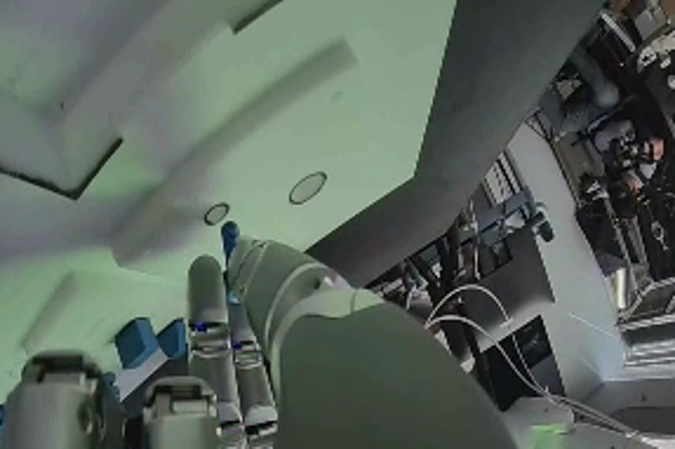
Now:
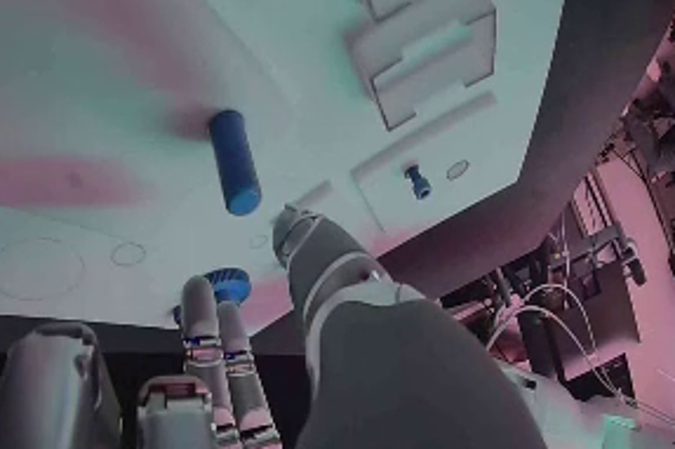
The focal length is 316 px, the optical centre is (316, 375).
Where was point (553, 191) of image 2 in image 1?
[462, 178]
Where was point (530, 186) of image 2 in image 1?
[435, 177]
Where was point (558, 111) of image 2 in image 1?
[475, 74]
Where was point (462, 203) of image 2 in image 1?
[335, 220]
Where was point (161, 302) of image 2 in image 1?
out of view
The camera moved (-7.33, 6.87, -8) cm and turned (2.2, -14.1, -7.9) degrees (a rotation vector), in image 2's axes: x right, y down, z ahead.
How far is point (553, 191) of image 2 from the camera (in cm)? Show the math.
Match in image 1: (462, 178)
Lens distortion: too large to triangulate
Depth by eye ≈ 35.0 cm
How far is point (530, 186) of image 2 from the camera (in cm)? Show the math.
Match in image 1: (435, 177)
Lens distortion: too large to triangulate
Depth by eye ≈ 31.4 cm
